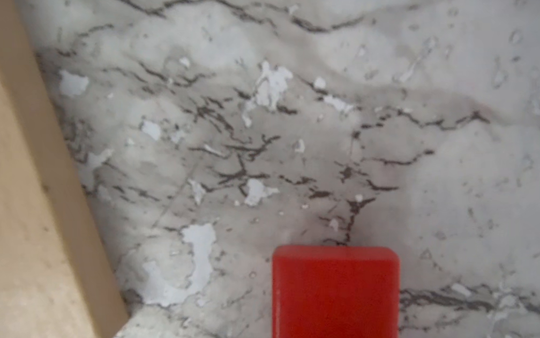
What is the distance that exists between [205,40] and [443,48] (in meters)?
0.060

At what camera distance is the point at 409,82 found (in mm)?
93

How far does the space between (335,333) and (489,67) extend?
7.5 centimetres

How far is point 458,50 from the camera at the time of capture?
0.300 ft

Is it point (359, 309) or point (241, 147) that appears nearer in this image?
point (359, 309)

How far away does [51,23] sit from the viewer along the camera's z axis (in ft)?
0.322

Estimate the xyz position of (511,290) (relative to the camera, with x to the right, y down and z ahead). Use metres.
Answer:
(0.071, 0.033, 0.093)

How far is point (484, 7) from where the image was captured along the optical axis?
9.1 cm

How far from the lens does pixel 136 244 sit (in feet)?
0.328

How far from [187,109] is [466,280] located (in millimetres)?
88

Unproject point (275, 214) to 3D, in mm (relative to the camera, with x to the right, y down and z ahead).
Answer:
(2, 12, 97)

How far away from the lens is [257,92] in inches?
3.77

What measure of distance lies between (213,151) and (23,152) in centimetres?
3.9

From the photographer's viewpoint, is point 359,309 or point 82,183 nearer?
point 359,309

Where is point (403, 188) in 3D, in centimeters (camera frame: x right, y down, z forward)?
(3.7, 0.5, 9.4)

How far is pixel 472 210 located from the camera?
93 mm

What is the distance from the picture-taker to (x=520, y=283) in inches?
3.67

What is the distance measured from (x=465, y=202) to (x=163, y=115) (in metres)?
0.083

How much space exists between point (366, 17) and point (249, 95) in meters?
0.035

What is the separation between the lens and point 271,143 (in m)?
0.096
